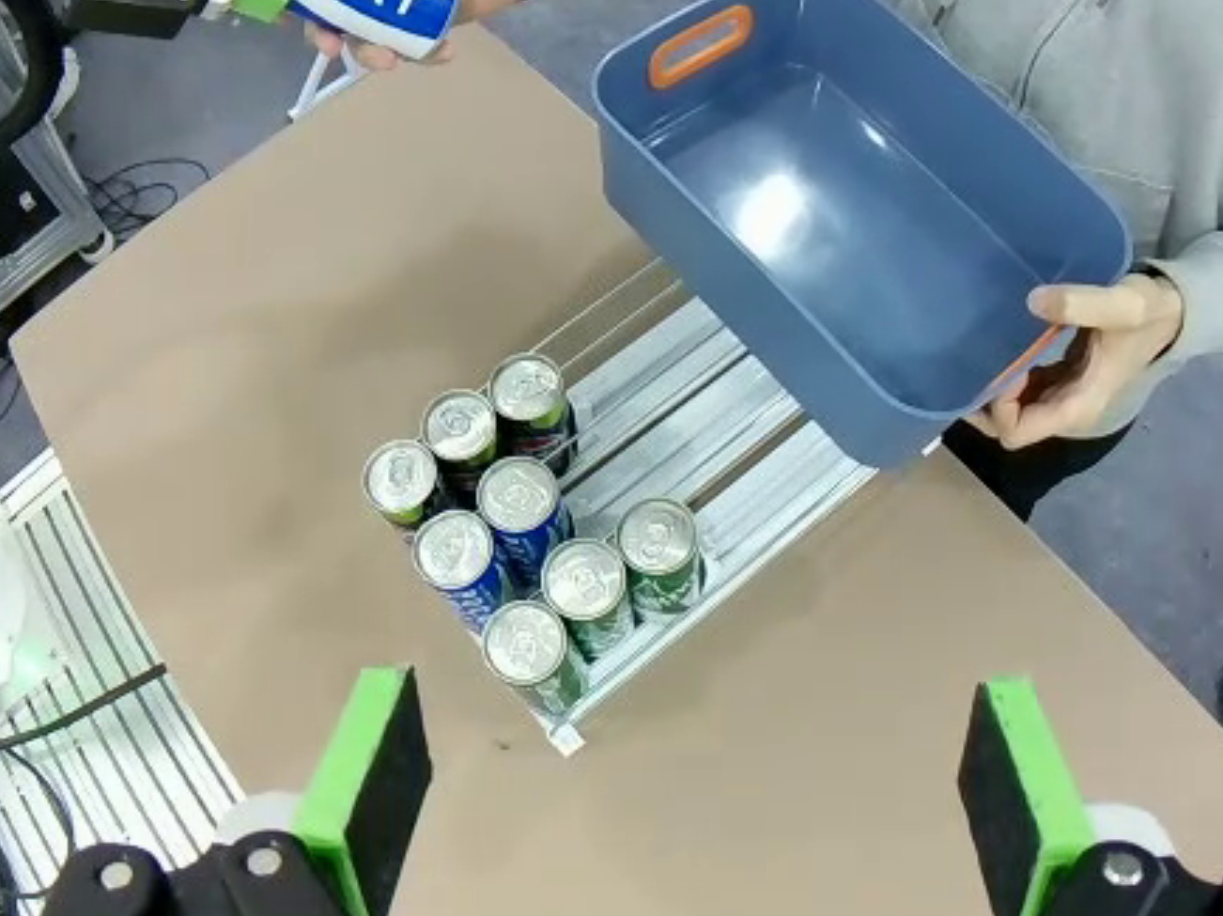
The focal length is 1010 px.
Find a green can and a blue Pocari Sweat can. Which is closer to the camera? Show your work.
Green can: pixel (660, 542), depth ~ 61.9 cm
Blue Pocari Sweat can: pixel (398, 7), depth ~ 45.6 cm
Comparison: 45.6 < 61.9
Closer: blue Pocari Sweat can
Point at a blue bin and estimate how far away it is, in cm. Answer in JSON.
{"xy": [866, 218], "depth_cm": 64.3}
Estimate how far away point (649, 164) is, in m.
0.548
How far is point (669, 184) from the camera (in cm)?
54.7
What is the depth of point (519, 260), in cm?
87.8
